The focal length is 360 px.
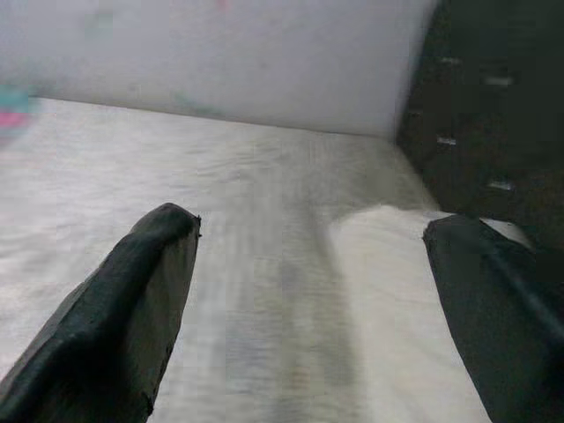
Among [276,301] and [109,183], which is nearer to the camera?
[276,301]

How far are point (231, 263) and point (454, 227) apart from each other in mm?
613

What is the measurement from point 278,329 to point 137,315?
535 mm

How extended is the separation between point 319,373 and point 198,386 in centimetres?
17.0

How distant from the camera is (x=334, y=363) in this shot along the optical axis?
0.533 metres

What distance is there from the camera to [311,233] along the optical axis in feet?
2.579

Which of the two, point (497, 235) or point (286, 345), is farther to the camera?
point (286, 345)

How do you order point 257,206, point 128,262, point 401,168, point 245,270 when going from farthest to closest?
point 401,168, point 257,206, point 245,270, point 128,262

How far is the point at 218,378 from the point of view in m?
0.491

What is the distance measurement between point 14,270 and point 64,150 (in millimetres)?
480

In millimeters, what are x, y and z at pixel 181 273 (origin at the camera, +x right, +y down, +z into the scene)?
(-25, 16, 90)

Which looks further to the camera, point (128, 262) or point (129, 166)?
point (129, 166)

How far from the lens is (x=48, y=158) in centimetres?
94.6

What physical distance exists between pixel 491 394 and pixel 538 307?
25 mm

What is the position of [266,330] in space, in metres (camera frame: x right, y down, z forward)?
(-0.025, 0.190, 0.565)

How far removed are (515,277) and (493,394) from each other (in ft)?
0.084

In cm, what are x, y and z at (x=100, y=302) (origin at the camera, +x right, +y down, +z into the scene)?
(-3.1, 1.6, 6.0)

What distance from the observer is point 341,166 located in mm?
1059

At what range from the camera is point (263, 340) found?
1.800 ft

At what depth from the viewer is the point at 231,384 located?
0.486 m

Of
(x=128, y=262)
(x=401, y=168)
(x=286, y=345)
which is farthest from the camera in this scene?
(x=401, y=168)

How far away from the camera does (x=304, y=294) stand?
0.637m

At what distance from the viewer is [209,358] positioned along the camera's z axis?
514 millimetres
